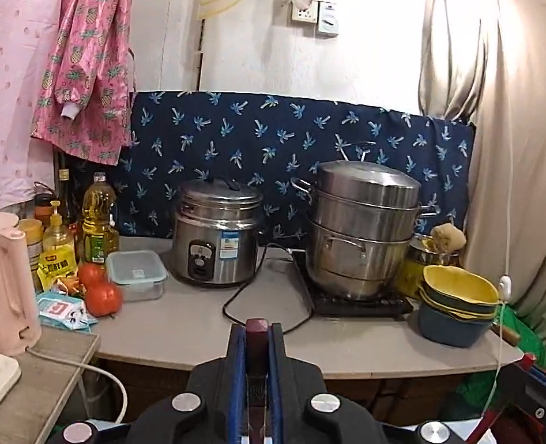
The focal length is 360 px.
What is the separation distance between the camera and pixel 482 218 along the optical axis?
1.046 metres

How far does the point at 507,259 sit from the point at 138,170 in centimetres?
134.1

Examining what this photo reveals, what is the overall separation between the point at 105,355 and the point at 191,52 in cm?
99.4

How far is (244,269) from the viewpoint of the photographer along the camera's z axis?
96.2cm

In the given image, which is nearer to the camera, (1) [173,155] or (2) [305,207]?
(1) [173,155]

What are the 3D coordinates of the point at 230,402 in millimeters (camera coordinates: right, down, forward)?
(-10, 44, 79)

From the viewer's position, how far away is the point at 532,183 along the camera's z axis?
3.244ft

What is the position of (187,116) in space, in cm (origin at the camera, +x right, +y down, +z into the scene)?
(-26.9, -33.9, 107.2)

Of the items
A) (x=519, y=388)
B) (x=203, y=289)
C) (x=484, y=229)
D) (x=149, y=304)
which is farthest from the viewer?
(x=484, y=229)

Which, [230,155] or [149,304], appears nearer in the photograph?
[149,304]

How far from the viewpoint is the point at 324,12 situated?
107.5 centimetres

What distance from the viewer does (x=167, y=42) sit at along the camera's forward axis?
3.588 feet

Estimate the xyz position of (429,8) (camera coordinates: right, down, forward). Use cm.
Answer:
(60.7, -82.0, 108.6)

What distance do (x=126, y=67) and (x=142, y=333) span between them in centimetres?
75.2

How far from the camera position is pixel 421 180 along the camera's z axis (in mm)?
1138

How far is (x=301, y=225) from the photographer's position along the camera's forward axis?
4.112ft

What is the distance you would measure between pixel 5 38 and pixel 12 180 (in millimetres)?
411

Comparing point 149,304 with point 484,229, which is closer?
point 149,304

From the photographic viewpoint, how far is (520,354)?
74.7 centimetres

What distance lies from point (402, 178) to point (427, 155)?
393mm

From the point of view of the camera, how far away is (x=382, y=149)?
3.741 feet

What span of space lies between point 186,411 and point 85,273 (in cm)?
83.9

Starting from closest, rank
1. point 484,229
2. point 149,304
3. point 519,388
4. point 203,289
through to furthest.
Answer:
point 519,388 → point 149,304 → point 203,289 → point 484,229
